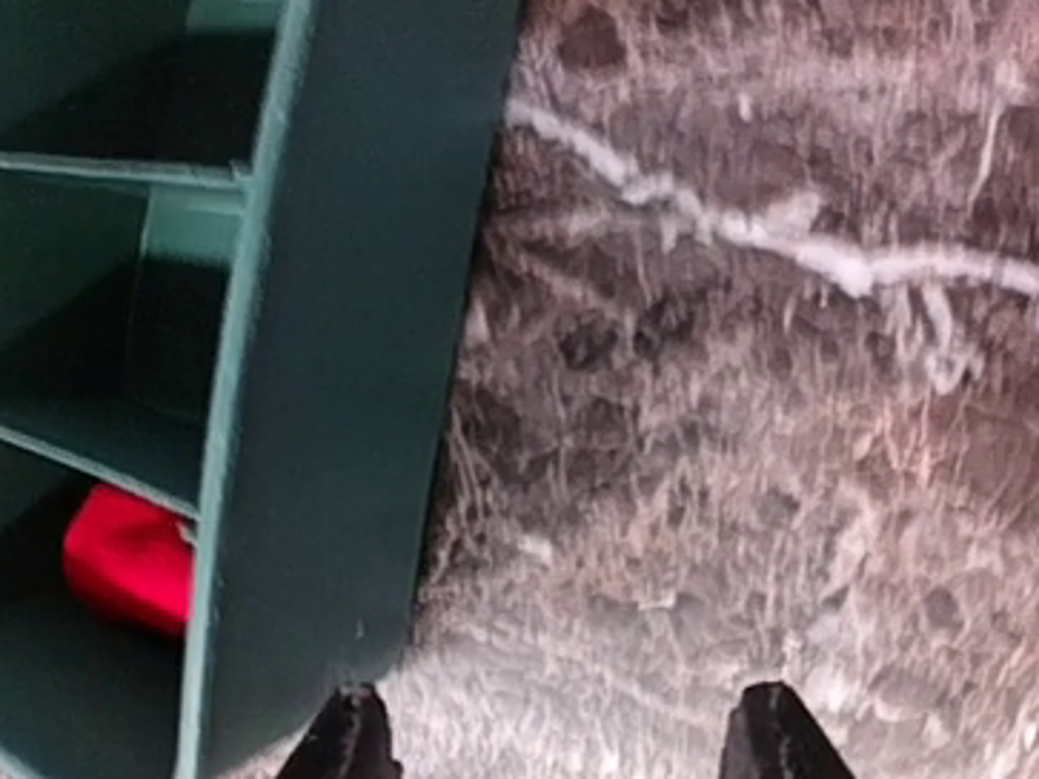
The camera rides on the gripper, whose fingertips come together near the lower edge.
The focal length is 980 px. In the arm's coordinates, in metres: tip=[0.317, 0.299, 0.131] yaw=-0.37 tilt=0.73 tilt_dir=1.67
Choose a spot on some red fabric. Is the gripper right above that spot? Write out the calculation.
Red fabric: at (130, 562)
Going straight down, the gripper lands at: (792, 562)
Offset right in the image ~ -0.147 m
Offset up in the image ~ -0.006 m
Image right, in the arm's axes = (cos(yaw), sin(yaw)) = (cos(-0.37), sin(-0.37)) = (0.932, -0.362)
Image up, in the arm's axes = (-sin(yaw), cos(yaw)) = (0.362, 0.932)
Move = offset right * image right + offset up * image up = -0.147 * (0.932, -0.362) + (-0.006) * (0.362, 0.932) = (-0.139, 0.048) m
New position = tip + move = (0.317, 0.299) + (-0.139, 0.048) = (0.178, 0.347) m
Length of the move = sqrt((-0.139)**2 + 0.048**2) = 0.147 m
Lined up (within 0.02 m)? 0.147 >= 0.02, so no
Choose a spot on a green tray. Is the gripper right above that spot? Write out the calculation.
Green tray: at (147, 41)
Going straight down, the gripper lands at: (792, 562)
Offset right in the image ~ -0.163 m
Offset up in the image ~ 0.131 m
Image right, in the arm's axes = (cos(yaw), sin(yaw)) = (cos(-0.37), sin(-0.37)) = (0.932, -0.362)
Image up, in the arm's axes = (-sin(yaw), cos(yaw)) = (0.362, 0.932)
Move = offset right * image right + offset up * image up = -0.163 * (0.932, -0.362) + 0.131 * (0.362, 0.932) = (-0.104, 0.181) m
New position = tip + move = (0.317, 0.299) + (-0.104, 0.181) = (0.213, 0.480) m
Length of the move = sqrt((-0.104)**2 + 0.181**2) = 0.209 m
Lined up (within 0.02 m)? 0.209 >= 0.02, so no
